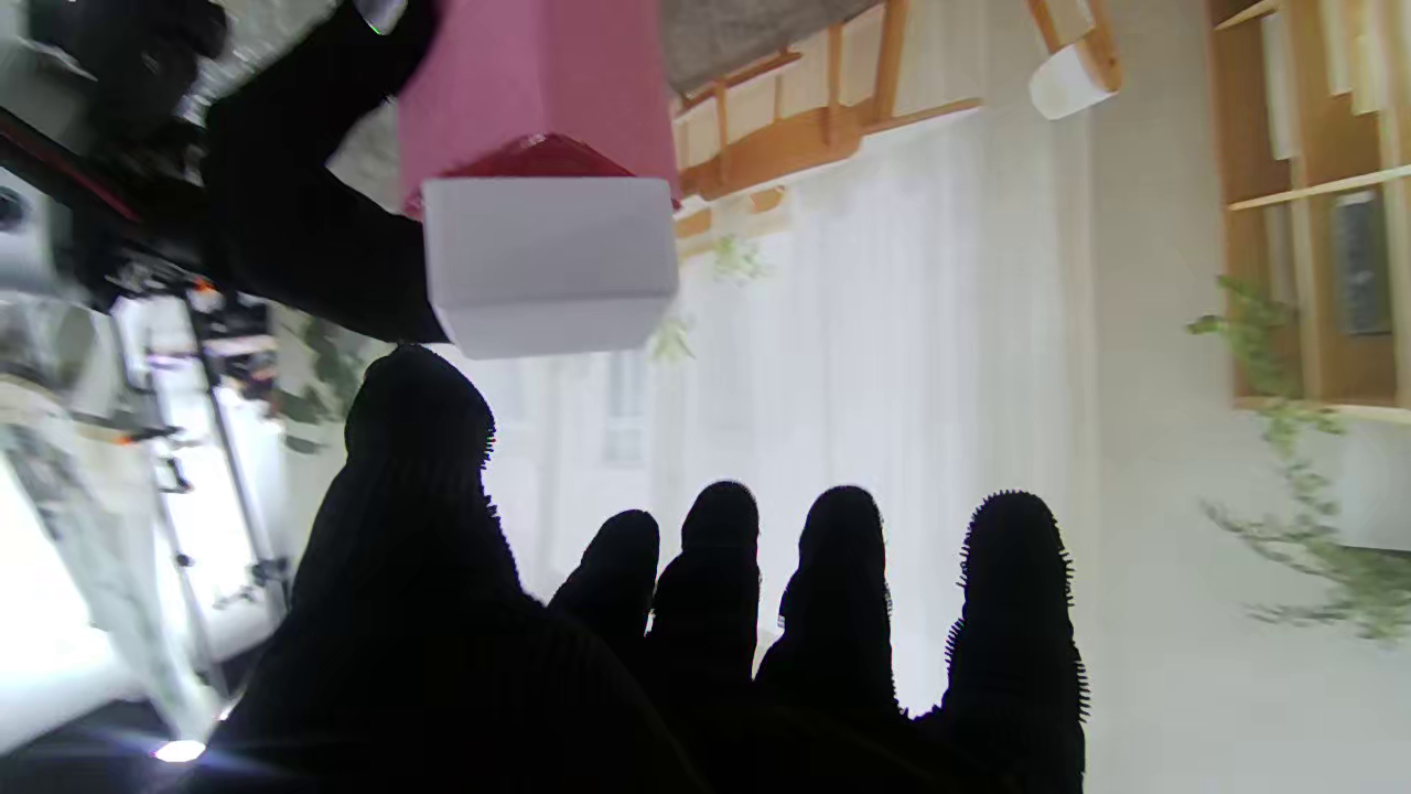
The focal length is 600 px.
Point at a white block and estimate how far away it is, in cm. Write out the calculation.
Location: (551, 249)
Edges: (427, 271), (676, 257)
Span in the image = √((676 − 427)² + (271 − 257)²) = 249 px
True span ≈ 6.1 cm
Depth = focal length × true span ÷ span in the image = 600 × 6.1 ÷ 249 = 14.7 cm
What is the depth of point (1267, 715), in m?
0.339
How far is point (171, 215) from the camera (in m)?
0.177
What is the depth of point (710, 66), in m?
0.568
